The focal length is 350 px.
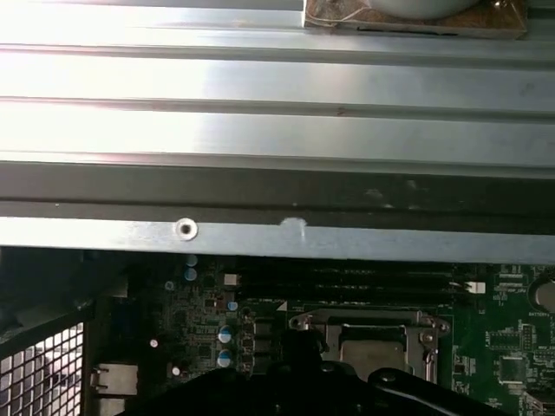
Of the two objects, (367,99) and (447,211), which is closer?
(447,211)

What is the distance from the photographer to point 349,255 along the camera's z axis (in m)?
0.073

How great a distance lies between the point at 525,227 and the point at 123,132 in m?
0.250

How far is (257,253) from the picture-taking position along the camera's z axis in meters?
0.074

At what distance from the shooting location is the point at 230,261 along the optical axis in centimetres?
20.9

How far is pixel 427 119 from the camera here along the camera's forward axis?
25.0 centimetres

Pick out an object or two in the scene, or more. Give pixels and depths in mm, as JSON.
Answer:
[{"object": "cpu", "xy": [372, 351], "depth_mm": 211}]

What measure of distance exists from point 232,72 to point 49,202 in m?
0.206

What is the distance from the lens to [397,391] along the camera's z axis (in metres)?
0.101

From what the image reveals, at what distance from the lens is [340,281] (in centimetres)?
22.0

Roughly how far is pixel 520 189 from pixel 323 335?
0.163 m

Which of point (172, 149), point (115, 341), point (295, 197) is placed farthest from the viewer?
point (172, 149)

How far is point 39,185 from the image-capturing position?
0.073 metres

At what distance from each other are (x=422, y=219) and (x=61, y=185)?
0.255ft

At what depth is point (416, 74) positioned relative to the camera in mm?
251

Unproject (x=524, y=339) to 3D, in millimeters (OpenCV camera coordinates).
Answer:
(160, 82, 219)

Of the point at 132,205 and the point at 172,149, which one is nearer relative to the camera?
the point at 132,205

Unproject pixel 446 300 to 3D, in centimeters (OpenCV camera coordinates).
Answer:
(10.8, 5.6, 21.7)
